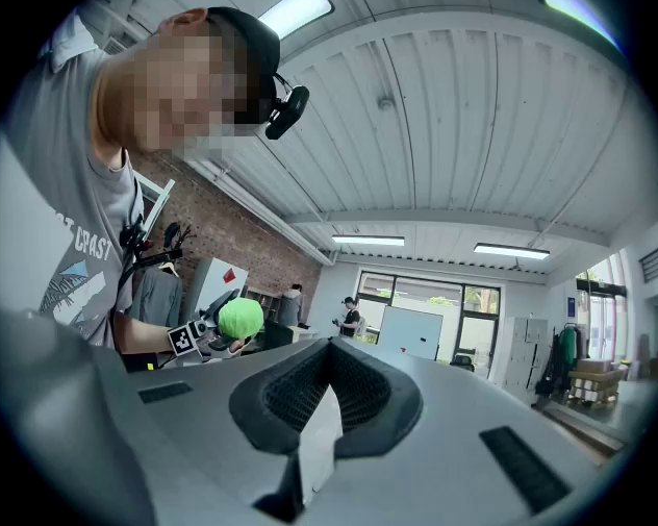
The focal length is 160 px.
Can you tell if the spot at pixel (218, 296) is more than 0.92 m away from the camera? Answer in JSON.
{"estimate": true}
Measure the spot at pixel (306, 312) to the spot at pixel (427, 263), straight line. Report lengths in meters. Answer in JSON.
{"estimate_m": 3.34}
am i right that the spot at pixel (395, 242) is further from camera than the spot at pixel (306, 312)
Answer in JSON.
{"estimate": false}
